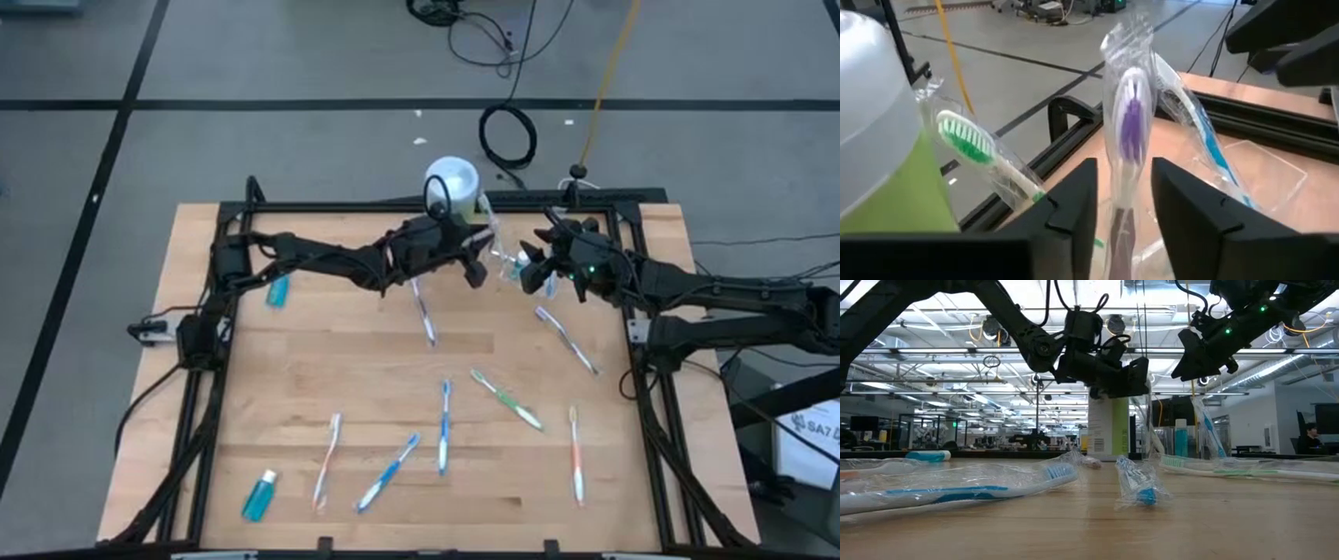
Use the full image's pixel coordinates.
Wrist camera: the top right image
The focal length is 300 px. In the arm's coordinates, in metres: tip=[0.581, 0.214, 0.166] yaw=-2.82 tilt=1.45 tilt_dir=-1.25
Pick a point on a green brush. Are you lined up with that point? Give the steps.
Green brush: at (971, 142)
Where the gripper would land if it went straight down: (1122, 167)
Gap right in the picture ≈ -0.063 m
Gap up in the picture ≈ 0.022 m
Picture right, in the arm's axes = (cos(yaw), sin(yaw)) = (cos(-2.82), sin(-2.82)) = (-0.949, -0.316)
Picture up, in the arm's axes = (-sin(yaw), cos(yaw)) = (0.316, -0.949)
Move = gap right × picture right + gap up × picture up = -0.063 × (-0.949, -0.316) + 0.022 × (0.316, -0.949) = (0.067, -0.001) m
Target = tip + move = (0.581, 0.214) + (0.067, -0.001) = (0.648, 0.213) m
Length of the move = √(0.067² + (-0.001)²) = 0.067 m
Lined up (within 0.02 m)? 0.067 ≥ 0.02, so no
